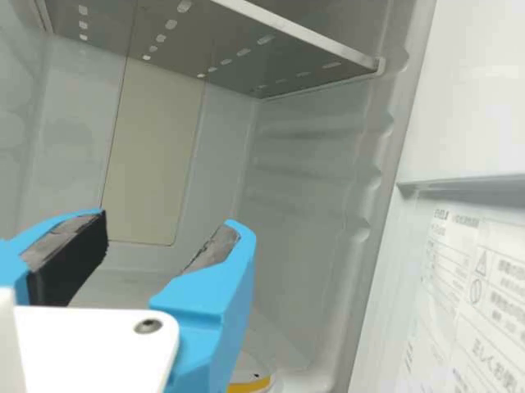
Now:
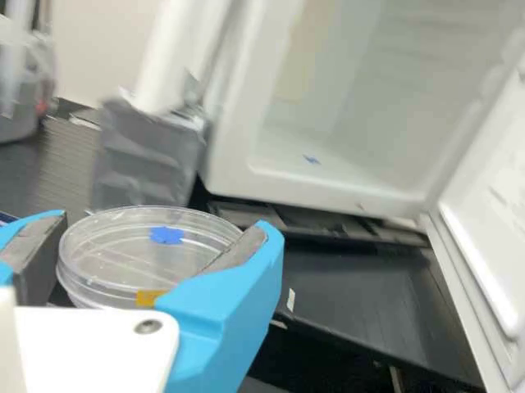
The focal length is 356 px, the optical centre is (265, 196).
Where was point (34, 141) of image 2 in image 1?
out of view
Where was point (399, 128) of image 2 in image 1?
[287, 268]
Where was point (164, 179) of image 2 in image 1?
out of view
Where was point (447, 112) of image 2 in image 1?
[332, 246]
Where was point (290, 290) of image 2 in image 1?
out of view
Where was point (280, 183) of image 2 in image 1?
out of view
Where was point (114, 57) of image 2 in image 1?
out of view
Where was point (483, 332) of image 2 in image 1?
out of view
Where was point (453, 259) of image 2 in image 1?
out of view
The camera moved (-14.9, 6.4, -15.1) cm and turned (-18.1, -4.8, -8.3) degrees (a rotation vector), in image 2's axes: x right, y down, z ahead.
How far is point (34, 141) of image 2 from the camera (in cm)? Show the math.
In image 1: out of view, so can't triangulate
Estimated depth ≈ 46.9 cm
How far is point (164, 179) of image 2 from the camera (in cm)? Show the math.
In image 1: out of view, so can't triangulate
Estimated depth ≈ 34.8 cm
